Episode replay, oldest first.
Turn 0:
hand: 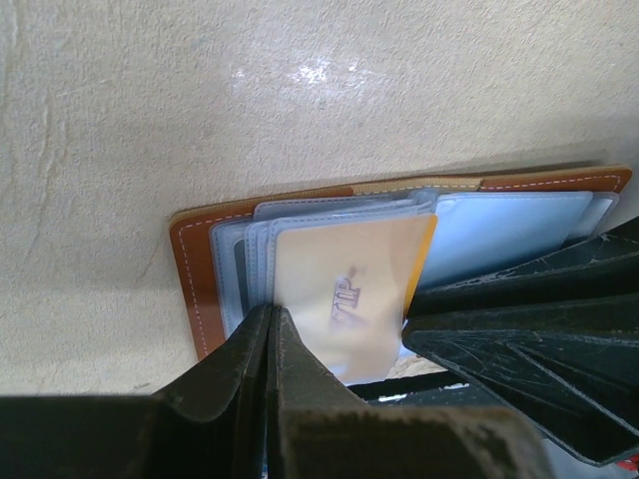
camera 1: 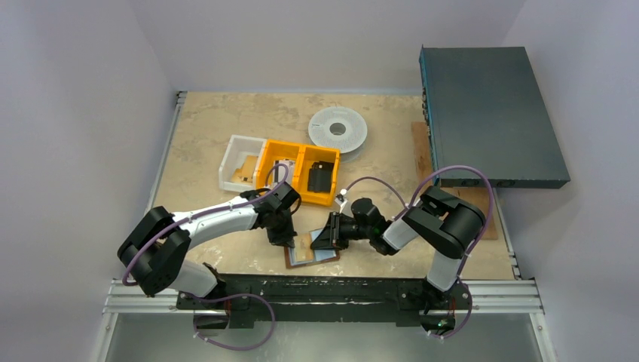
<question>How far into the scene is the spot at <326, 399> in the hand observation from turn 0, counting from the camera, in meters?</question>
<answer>Relative to the camera, the spot at <326, 399> in the hand observation from turn 0 sits at a depth of 0.073 metres.</answer>
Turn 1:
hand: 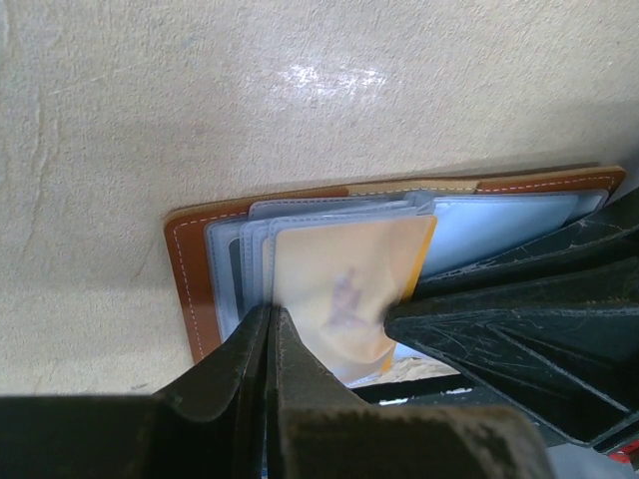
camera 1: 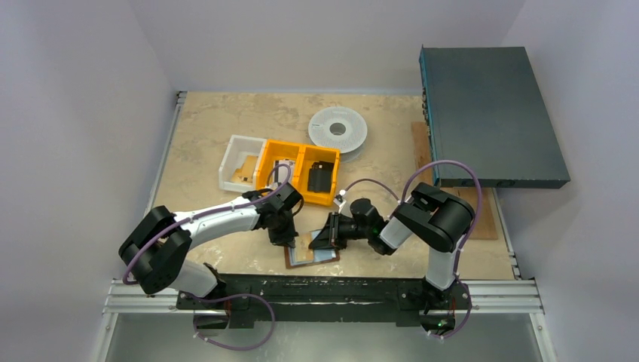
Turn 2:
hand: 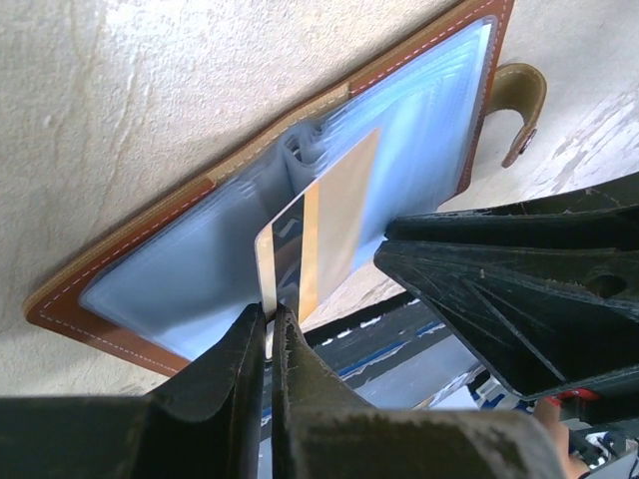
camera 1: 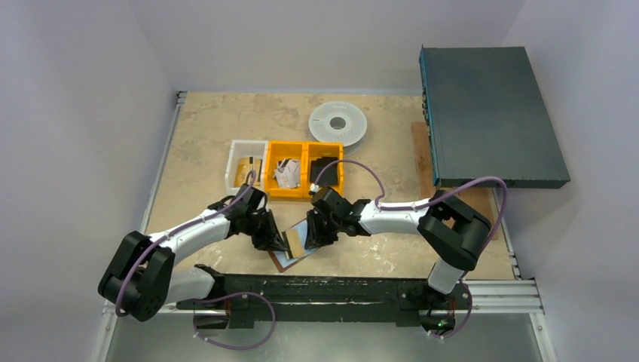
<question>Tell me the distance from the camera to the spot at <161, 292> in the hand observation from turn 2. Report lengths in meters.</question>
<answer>The depth of the spot at <161, 292> in the hand observation from turn 2 is 0.123 metres.</answer>
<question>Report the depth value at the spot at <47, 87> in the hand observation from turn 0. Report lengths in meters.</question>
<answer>Measured from the camera, the spot at <47, 87> in the hand observation from turn 0 is 0.091 metres away.</answer>
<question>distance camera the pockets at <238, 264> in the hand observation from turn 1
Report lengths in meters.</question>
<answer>The camera is separated from the pockets at <238, 264> in the hand observation from turn 1 by 0.132 metres.</answer>
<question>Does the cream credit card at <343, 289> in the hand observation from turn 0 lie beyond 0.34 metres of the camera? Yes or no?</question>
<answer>No</answer>
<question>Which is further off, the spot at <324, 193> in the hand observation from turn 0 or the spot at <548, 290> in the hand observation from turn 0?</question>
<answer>Measured from the camera, the farther of the spot at <324, 193> in the hand observation from turn 0 and the spot at <548, 290> in the hand observation from turn 0 is the spot at <548, 290> in the hand observation from turn 0.</answer>
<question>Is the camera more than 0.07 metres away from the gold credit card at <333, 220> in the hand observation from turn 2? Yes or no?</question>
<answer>Yes</answer>
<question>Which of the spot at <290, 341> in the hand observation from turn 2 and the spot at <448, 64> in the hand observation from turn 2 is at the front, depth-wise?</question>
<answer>Of the spot at <290, 341> in the hand observation from turn 2 and the spot at <448, 64> in the hand observation from turn 2, the one in front from the camera's view is the spot at <290, 341> in the hand observation from turn 2.</answer>
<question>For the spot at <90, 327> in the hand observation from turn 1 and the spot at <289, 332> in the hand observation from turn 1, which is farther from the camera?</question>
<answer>Of the spot at <90, 327> in the hand observation from turn 1 and the spot at <289, 332> in the hand observation from turn 1, the one farther from the camera is the spot at <90, 327> in the hand observation from turn 1.</answer>
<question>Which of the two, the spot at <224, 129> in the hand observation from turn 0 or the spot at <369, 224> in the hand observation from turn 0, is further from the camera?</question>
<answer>Between the spot at <224, 129> in the hand observation from turn 0 and the spot at <369, 224> in the hand observation from turn 0, the greater distance from the camera belongs to the spot at <369, 224> in the hand observation from turn 0.</answer>
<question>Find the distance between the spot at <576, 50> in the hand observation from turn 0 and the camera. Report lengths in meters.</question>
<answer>Along the camera's viewing axis, the spot at <576, 50> in the hand observation from turn 0 is 0.130 metres out.</answer>
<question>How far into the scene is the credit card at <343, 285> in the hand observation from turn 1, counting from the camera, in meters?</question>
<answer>The credit card at <343, 285> in the hand observation from turn 1 sits 0.150 metres from the camera.</answer>
